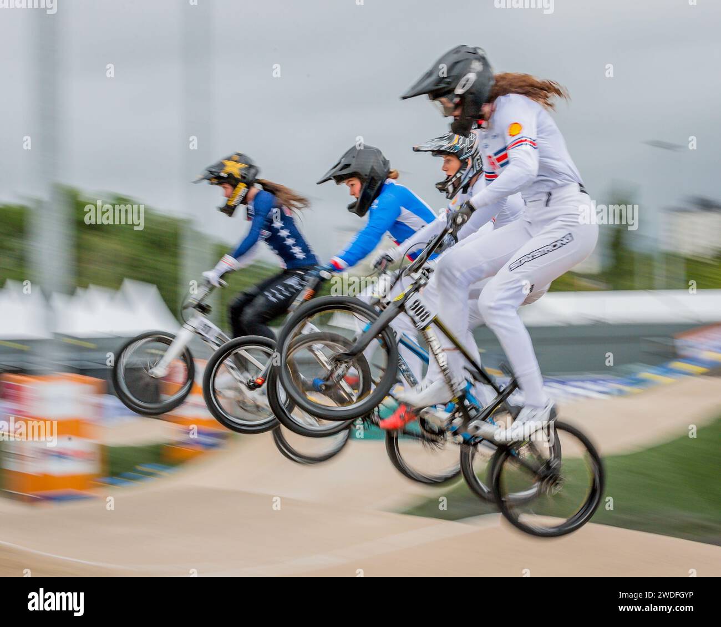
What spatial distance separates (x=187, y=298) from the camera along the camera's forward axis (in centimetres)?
712

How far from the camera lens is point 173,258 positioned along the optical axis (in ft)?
47.9

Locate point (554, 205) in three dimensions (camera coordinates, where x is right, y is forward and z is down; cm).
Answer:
(118, 516, -66)

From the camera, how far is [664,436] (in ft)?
34.5

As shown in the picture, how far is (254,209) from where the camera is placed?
6680mm

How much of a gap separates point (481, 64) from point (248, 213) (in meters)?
2.42

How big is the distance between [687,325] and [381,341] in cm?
1023

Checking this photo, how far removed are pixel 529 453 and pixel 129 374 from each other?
3379mm

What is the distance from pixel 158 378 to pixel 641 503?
4841mm

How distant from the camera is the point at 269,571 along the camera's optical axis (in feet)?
18.2

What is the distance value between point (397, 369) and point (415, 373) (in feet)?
3.07

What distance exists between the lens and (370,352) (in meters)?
5.48

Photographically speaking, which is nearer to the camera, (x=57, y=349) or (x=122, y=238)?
(x=57, y=349)

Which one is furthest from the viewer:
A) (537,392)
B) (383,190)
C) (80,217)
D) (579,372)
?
(80,217)

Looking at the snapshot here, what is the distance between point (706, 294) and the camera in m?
15.0

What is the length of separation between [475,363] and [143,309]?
6683 mm

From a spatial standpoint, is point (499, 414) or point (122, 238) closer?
point (499, 414)

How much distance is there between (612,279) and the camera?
16.8m

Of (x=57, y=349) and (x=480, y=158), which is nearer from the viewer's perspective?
(x=480, y=158)

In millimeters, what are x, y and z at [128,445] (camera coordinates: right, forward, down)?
(-2821, 10336, 1605)

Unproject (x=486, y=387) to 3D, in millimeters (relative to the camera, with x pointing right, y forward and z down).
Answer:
(825, 5574, 487)

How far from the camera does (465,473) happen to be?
5691 millimetres

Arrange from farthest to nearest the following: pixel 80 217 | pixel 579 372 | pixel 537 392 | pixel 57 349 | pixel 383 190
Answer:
1. pixel 80 217
2. pixel 579 372
3. pixel 57 349
4. pixel 383 190
5. pixel 537 392
